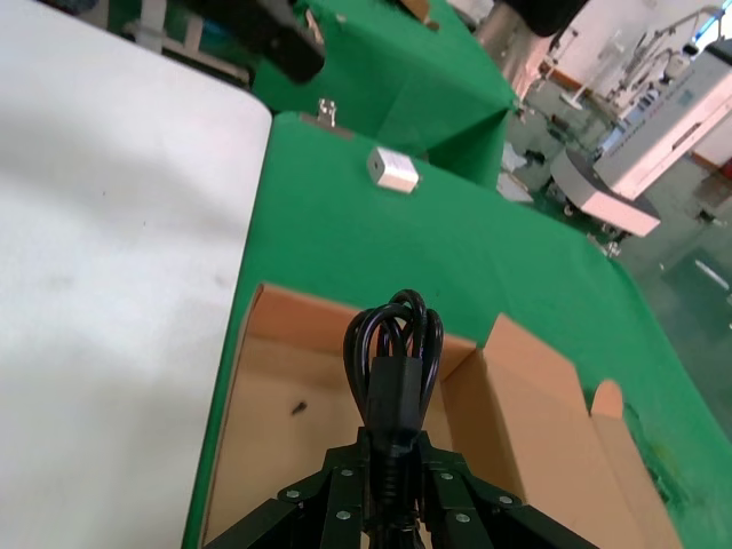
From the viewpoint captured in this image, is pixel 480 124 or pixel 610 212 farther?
pixel 610 212

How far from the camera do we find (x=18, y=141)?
34.1 cm

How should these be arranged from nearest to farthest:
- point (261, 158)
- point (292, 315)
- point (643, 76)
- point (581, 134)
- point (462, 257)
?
point (292, 315)
point (261, 158)
point (462, 257)
point (581, 134)
point (643, 76)

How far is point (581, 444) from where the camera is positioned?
385mm

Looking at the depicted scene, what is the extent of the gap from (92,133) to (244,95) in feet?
0.72

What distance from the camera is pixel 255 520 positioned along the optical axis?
9.7 cm

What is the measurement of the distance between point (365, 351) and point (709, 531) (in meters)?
0.45

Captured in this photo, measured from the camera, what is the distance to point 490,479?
0.30 metres

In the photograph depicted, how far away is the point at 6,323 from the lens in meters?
0.25

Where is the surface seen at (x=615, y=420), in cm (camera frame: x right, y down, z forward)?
(25.2, 14.6, 45.3)

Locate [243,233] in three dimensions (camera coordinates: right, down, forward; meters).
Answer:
(-0.110, -0.038, 0.392)

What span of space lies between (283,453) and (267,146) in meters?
0.35

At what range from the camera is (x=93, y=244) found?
31.4 centimetres

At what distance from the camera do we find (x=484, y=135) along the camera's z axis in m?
1.16

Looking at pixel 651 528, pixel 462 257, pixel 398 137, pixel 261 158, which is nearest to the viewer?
pixel 651 528

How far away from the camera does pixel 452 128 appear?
1128mm

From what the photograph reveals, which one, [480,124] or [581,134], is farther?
[581,134]

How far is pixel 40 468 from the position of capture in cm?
21.6

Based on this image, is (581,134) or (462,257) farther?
(581,134)

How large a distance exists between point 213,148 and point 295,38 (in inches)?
10.39

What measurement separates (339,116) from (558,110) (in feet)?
16.26

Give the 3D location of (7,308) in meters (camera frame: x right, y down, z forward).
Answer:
(-0.210, 0.018, 0.257)
